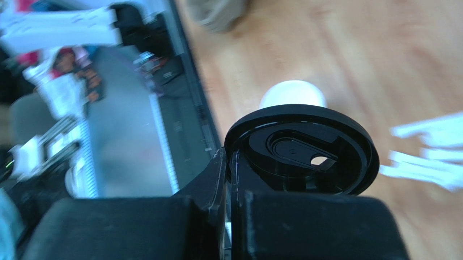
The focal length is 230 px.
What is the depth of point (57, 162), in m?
0.813
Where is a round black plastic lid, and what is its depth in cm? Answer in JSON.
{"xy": [306, 146], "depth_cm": 13.5}
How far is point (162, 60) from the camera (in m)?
0.603
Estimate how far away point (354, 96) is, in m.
0.376
